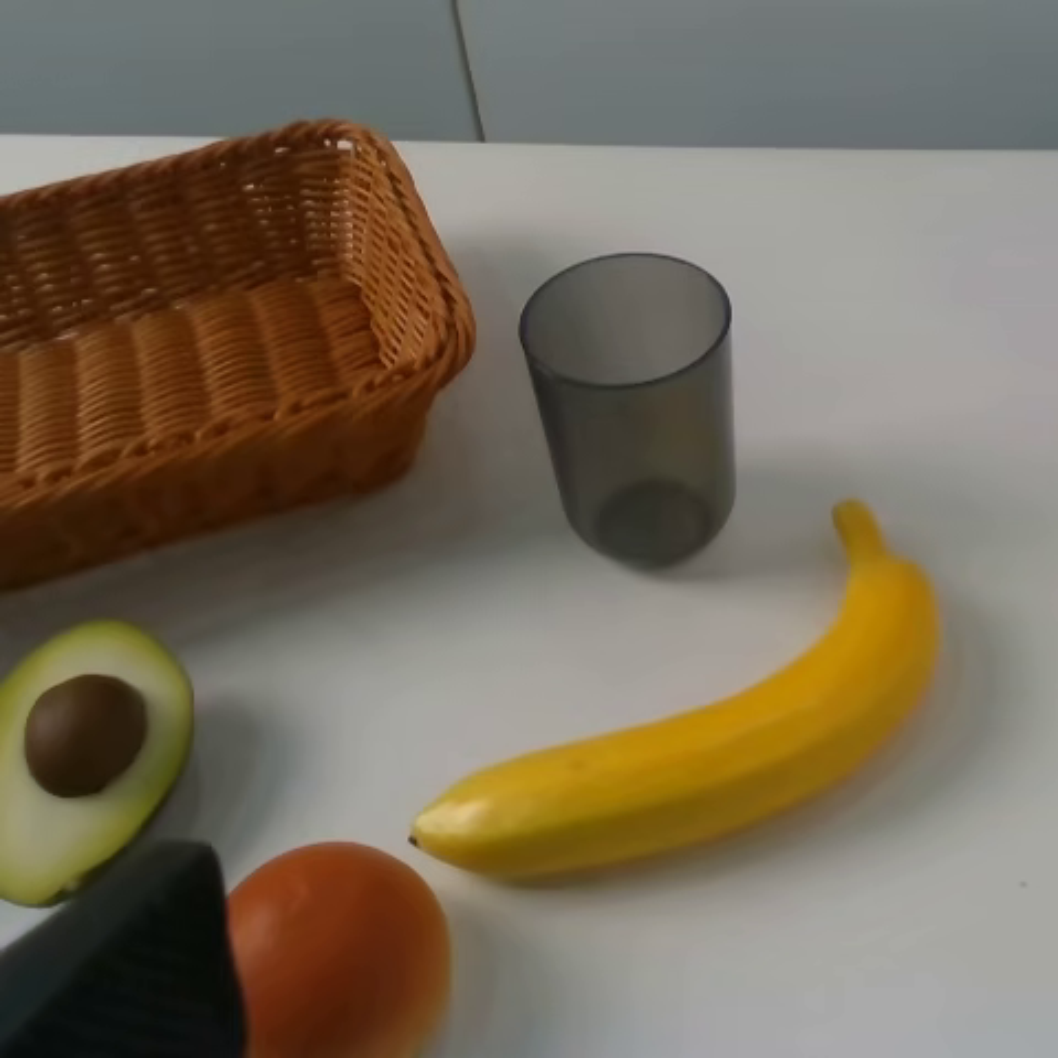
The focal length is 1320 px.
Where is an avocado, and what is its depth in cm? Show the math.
Location: (82, 750)
Endpoints: (96, 624), (96, 867)
Size in the image = 867 - 624 = 243 px
True size ~ 8.0 cm
Depth = focal length * true size / size in the image = 1320 * 8.0 / 243 = 43.5 cm
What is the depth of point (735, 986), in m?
0.382
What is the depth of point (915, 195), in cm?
63.5
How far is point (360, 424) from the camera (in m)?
0.466
